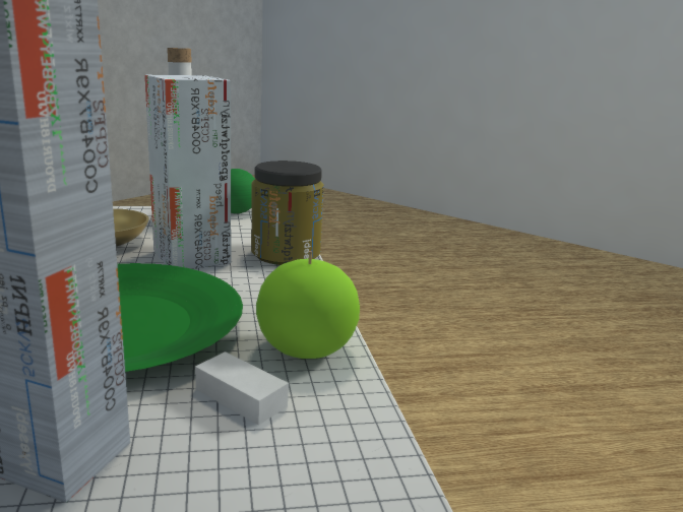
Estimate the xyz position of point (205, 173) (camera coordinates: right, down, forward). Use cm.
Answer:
(-14.5, -8.9, 61.2)

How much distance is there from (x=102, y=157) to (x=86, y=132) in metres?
0.017

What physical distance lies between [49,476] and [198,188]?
14.33 inches

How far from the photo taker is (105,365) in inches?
12.57

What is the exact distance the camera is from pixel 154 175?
0.634m

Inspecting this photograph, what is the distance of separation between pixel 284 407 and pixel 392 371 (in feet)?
5.155

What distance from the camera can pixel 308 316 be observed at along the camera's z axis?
43.0 centimetres

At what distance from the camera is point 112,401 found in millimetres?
331

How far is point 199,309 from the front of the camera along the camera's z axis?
0.526 m

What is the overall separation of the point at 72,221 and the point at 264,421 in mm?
188

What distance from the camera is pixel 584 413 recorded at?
1786mm

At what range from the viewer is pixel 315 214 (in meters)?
0.661

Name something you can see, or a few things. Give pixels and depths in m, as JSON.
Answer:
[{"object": "jar", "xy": [287, 211], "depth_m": 0.641}, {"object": "block", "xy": [242, 387], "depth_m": 0.391}, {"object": "box", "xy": [190, 169], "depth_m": 0.601}]

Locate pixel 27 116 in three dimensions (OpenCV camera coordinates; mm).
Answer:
(-135, -60, 242)

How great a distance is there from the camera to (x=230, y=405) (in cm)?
39.8
